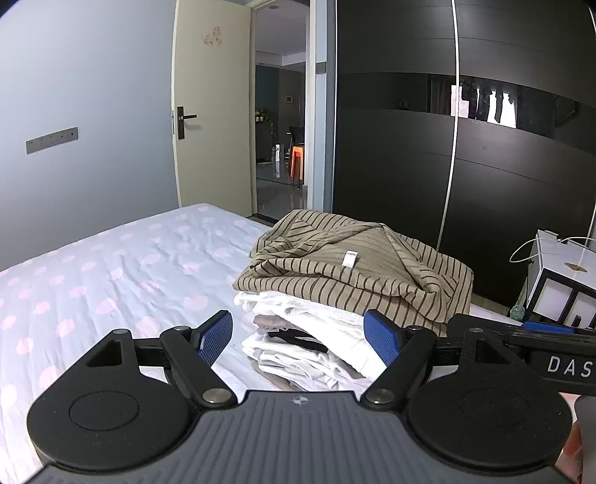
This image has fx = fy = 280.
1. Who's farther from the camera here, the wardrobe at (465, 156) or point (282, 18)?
Point (282, 18) is deeper.
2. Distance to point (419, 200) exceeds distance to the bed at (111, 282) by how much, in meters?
Point (419, 200) sits 0.81m further back.
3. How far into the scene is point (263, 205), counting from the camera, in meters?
2.81m.
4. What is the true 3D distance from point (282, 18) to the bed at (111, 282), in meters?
Close to 3.04m.
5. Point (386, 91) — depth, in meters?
1.42m from the camera.
